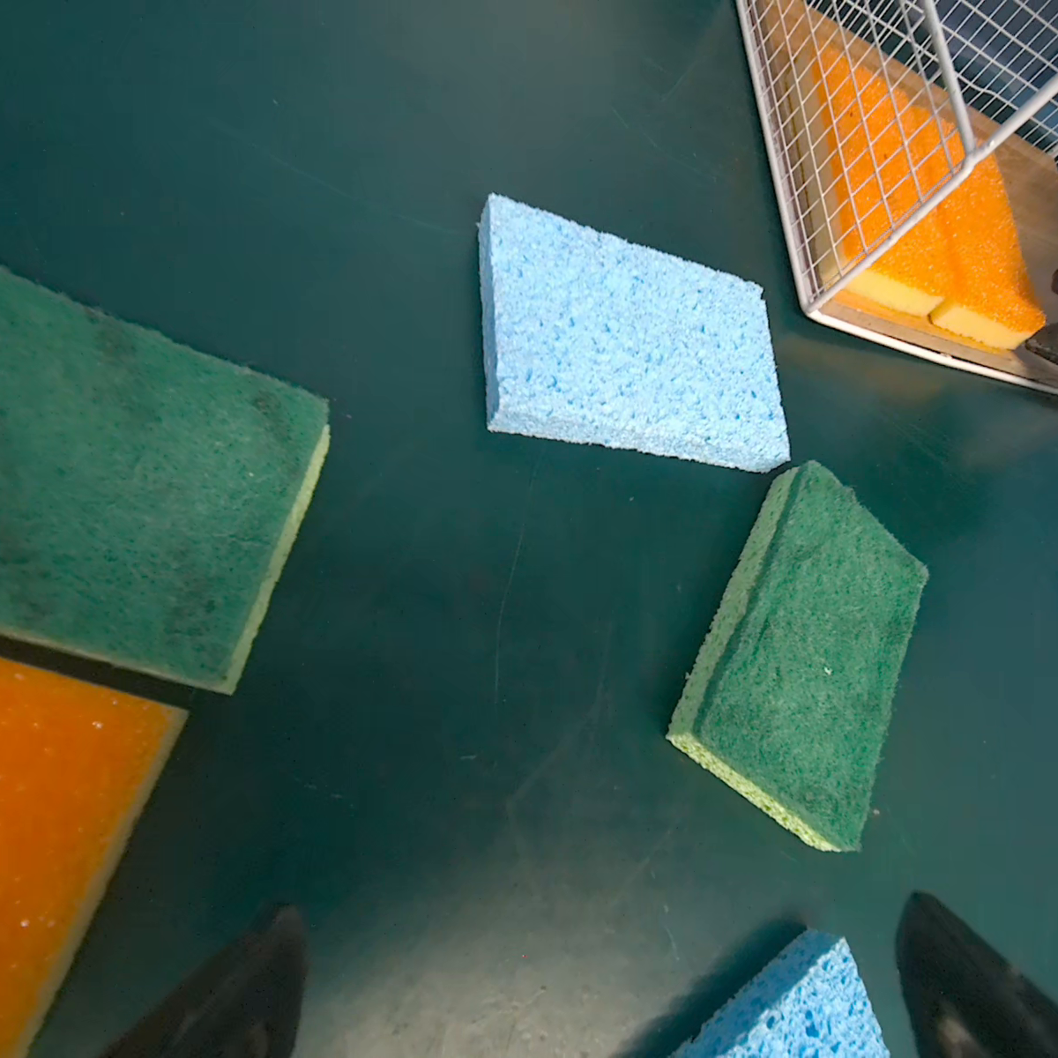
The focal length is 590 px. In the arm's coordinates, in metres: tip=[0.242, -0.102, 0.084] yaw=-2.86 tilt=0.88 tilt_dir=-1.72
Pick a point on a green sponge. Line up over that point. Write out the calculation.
Green sponge: pixel (784, 711)
Spot straight below the gripper: (479, 841)
Gap right in the picture ≈ 0.091 m
Gap up in the picture ≈ 0.033 m
Picture right, in the arm's axes = (cos(yaw), sin(yaw)) = (cos(-2.86), sin(-2.86)) = (-0.961, -0.278)
Picture up, in the arm's axes = (-sin(yaw), cos(yaw)) = (0.278, -0.961)
Move = gap right * picture right + gap up * picture up = 0.091 * (-0.961, -0.278) + 0.033 * (0.278, -0.961) = (-0.078, -0.057) m
New position = tip + move = (0.242, -0.102) + (-0.078, -0.057) = (0.164, -0.159) m
Length of the move = sqrt((-0.078)^2 + (-0.057)^2) = 0.097 m
Already lined up (within 0.02 m)? 0.097 >= 0.02, so no
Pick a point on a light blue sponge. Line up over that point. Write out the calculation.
Light blue sponge: pixel (801, 1008)
Spot straight below the gripper: (479, 841)
Gap right in the picture ≈ 0.094 m
Gap up in the picture ≈ -0.046 m
Picture right, in the arm's axes = (cos(yaw), sin(yaw)) = (cos(-2.86), sin(-2.86)) = (-0.961, -0.278)
Picture up, in the arm's axes = (-sin(yaw), cos(yaw)) = (0.278, -0.961)
Move = gap right * picture right + gap up * picture up = 0.094 * (-0.961, -0.278) + (-0.046) * (0.278, -0.961) = (-0.103, 0.018) m
New position = tip + move = (0.242, -0.102) + (-0.103, 0.018) = (0.139, -0.084) m
Length of the move = sqrt((-0.103)^2 + 0.018^2) = 0.105 m
Already lined up (within 0.02 m)? 0.105 >= 0.02, so no
